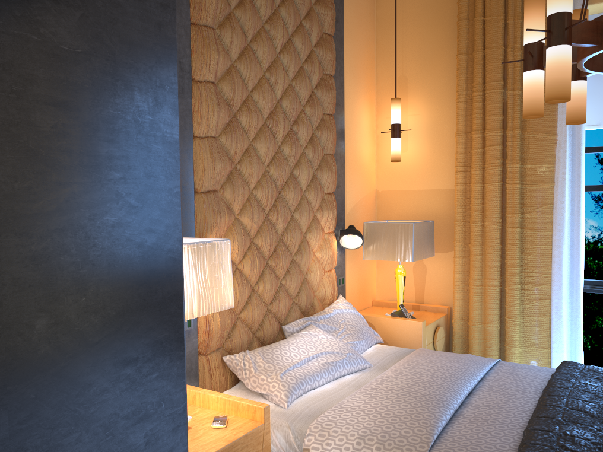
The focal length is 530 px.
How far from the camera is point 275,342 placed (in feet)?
11.2

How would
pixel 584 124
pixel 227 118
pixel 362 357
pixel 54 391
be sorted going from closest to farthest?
pixel 54 391 < pixel 227 118 < pixel 362 357 < pixel 584 124

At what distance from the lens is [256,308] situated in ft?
10.4

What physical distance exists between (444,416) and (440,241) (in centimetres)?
228

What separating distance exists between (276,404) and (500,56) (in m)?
3.05

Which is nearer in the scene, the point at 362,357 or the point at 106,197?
the point at 106,197

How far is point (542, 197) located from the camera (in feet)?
12.9

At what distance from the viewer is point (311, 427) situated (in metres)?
2.44

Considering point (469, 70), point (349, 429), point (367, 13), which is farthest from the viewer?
point (367, 13)

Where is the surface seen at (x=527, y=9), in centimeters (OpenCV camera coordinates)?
(99, -95, 232)

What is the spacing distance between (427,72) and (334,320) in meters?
2.33

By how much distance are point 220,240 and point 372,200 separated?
279 centimetres

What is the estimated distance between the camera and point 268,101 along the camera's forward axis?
326 cm

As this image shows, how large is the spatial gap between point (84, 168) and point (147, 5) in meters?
0.35

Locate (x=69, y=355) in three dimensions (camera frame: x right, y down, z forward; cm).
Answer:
(-39, 22, 87)

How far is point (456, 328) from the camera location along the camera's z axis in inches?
169

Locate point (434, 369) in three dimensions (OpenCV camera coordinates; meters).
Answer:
(0.76, 0.82, 2.99)

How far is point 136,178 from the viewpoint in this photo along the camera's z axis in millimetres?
987

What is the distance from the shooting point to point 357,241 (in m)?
4.12

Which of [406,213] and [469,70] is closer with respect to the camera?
[469,70]

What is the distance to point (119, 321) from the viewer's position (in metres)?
0.96

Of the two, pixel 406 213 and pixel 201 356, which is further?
pixel 406 213

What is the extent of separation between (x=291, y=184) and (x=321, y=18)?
4.21ft
